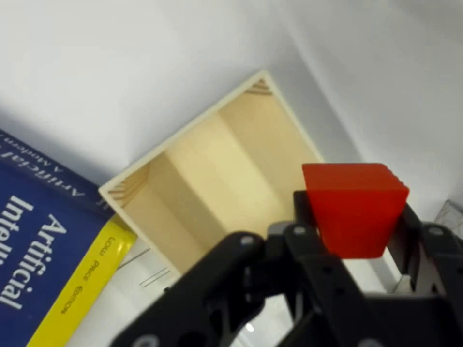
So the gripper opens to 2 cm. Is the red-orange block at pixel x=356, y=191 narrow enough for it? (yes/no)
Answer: no
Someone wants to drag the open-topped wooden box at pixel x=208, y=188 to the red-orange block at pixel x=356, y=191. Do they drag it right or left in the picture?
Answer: right
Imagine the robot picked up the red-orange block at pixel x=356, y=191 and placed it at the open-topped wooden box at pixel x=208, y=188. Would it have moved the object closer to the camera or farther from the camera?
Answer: farther
